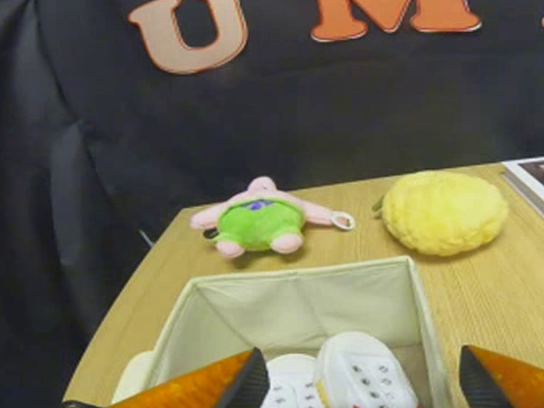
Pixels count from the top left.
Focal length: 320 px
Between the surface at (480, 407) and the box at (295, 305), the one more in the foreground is the surface at (480, 407).
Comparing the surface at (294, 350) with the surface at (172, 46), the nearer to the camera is the surface at (294, 350).
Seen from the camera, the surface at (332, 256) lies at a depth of 44 centimetres.
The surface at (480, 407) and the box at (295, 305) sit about 18 centimetres from each other.
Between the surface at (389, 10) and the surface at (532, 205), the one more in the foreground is the surface at (532, 205).
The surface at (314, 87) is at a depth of 61 centimetres.
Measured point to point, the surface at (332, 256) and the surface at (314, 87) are 36 centimetres apart.
